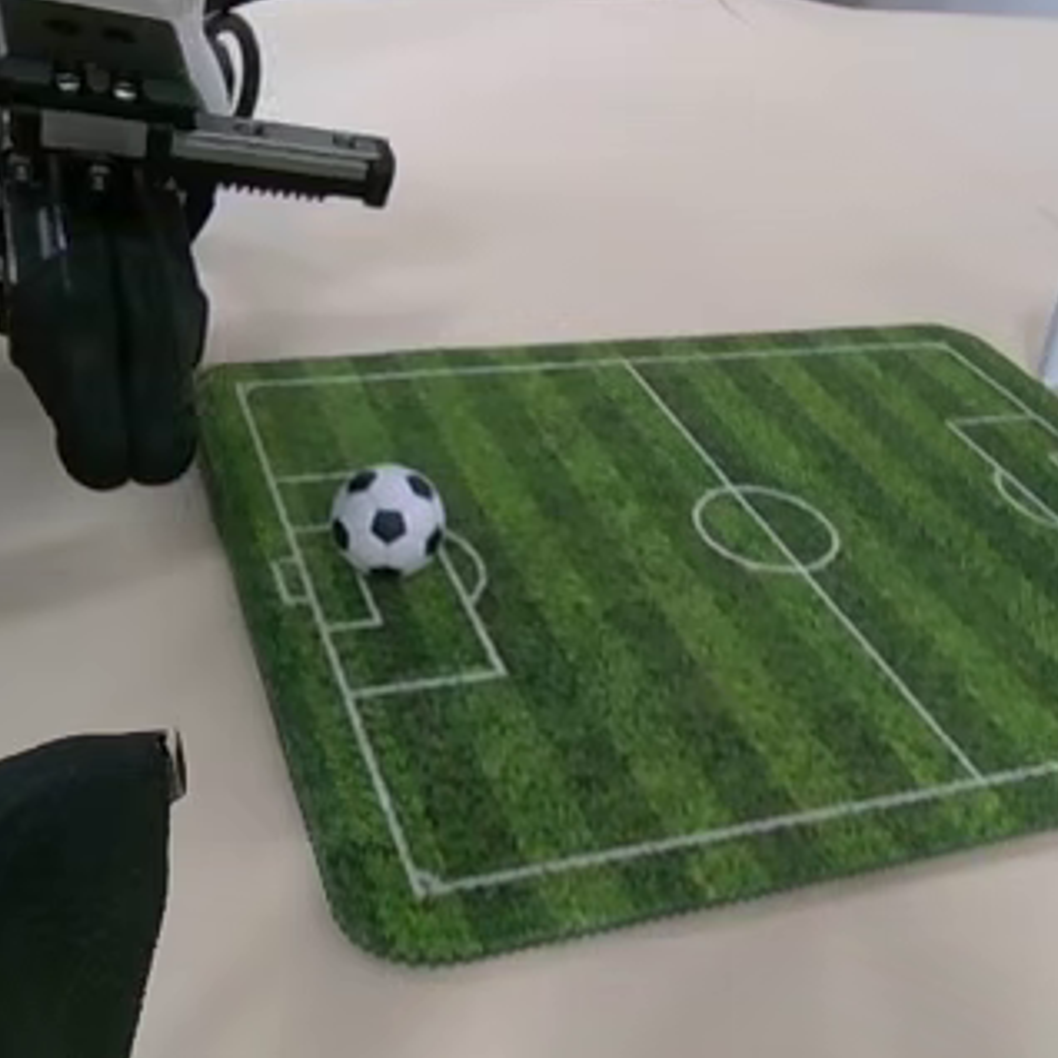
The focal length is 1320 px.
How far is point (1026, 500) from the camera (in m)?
0.33
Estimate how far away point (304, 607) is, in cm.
26.4
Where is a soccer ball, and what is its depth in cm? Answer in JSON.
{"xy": [387, 514], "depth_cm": 25.8}
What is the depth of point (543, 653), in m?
0.26
